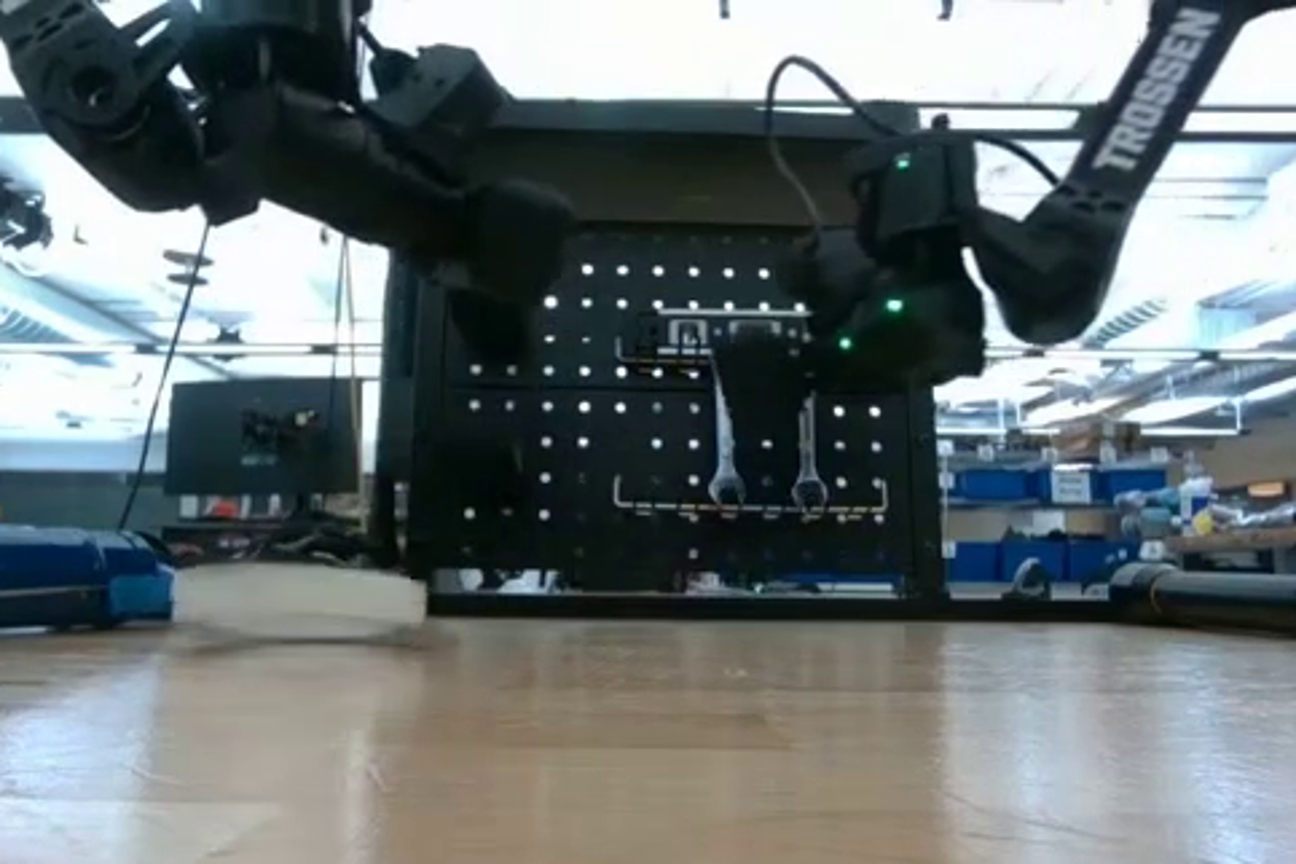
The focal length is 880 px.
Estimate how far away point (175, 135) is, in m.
0.398
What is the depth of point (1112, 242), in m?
0.460
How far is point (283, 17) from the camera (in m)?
0.401
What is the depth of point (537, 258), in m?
0.447
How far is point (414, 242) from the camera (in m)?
0.475
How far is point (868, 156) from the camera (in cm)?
53.4
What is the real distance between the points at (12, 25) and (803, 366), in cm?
46.9
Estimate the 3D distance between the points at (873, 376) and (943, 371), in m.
0.065
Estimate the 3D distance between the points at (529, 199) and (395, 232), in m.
0.078
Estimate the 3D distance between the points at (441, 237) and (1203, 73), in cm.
41.2
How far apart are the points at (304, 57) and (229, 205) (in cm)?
8.3
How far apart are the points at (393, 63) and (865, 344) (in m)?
0.321
